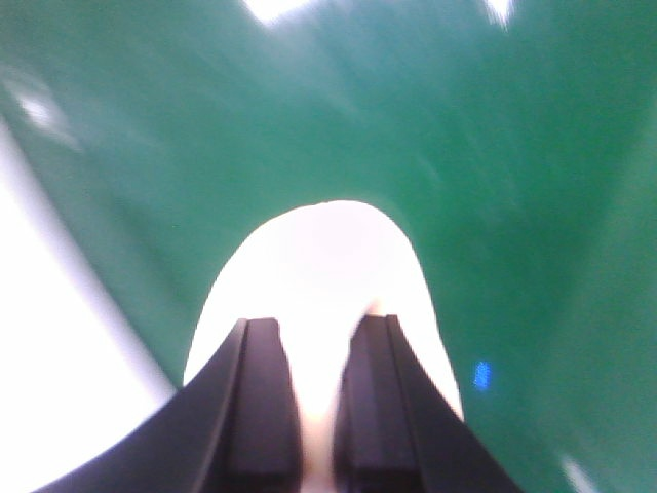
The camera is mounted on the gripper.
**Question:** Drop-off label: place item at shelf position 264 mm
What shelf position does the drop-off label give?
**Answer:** 264 mm

**Question:** From this vantage point, how far off is the cream ball at (319, 258)? I need it in centimeters.
**Answer:** 12.0 centimeters

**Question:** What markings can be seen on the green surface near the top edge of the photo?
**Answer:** It has bright white patches that look like glare from lights.

**Question:** The spot at (182, 99) — depth? I need it in centimeters.
**Answer:** 24.6 centimeters

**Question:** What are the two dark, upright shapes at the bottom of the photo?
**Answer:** They are the gripper's fingers.

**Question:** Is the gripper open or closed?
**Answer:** The gripper is partly open, with a gap between its two dark fingers.

